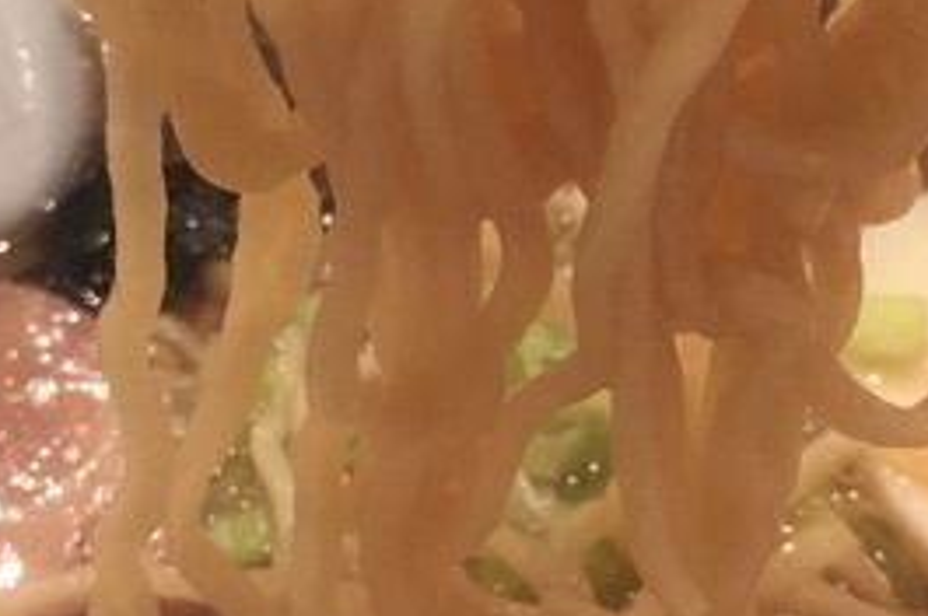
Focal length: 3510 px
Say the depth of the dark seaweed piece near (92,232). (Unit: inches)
Approximately 12.9 in.
